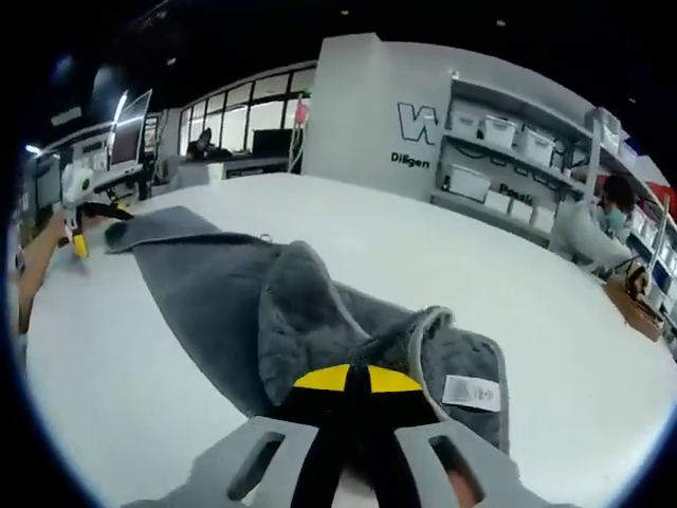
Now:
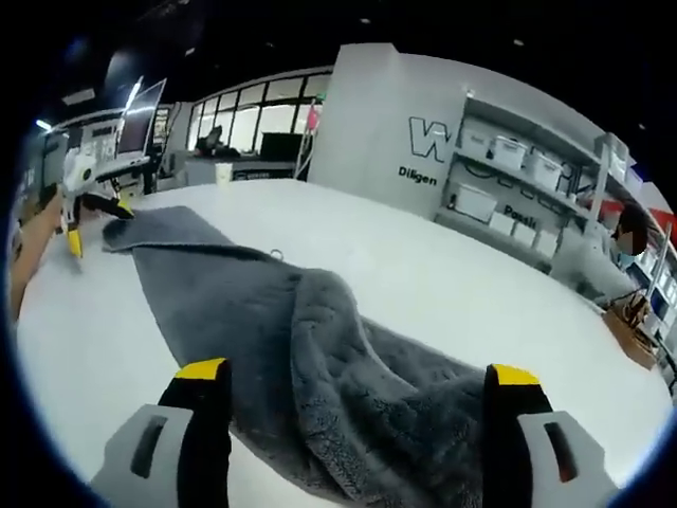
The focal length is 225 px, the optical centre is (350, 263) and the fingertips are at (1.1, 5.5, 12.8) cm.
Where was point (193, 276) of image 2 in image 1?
[187, 263]
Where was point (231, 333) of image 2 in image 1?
[216, 305]
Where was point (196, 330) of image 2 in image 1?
[188, 306]
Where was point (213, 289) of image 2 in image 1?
[204, 271]
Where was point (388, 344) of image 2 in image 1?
[367, 307]
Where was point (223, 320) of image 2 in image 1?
[211, 295]
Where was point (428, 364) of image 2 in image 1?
[398, 320]
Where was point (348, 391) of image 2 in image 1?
[312, 343]
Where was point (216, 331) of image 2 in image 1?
[204, 305]
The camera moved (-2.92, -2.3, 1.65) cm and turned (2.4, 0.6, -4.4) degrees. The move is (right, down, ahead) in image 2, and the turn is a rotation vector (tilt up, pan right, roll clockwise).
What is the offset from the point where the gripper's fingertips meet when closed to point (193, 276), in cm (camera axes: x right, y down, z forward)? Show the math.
Same point in image 1: (187, 263)
Lens distortion: too large to triangulate
Depth by eye ≈ 22.2 cm
Right of the camera ≈ -19.0 cm
Down from the camera ≈ 1.5 cm
From the fingertips = (right, down, depth) - fingertips = (-19.0, 1.5, 22.2) - (1.1, 5.5, 12.8) = (-20.1, -4.0, 9.4) cm
Would the fingertips close on that exact spot? no
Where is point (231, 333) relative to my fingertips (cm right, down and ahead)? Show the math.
Same point in image 1: (216, 305)
Lens distortion: too large to triangulate
Depth by eye ≈ 17.1 cm
Right of the camera ≈ -10.5 cm
Down from the camera ≈ 6.2 cm
From the fingertips = (right, down, depth) - fingertips = (-10.5, 6.2, 17.1) - (1.1, 5.5, 12.8) = (-11.6, 0.7, 4.3) cm
Would the fingertips close on that exact spot? no
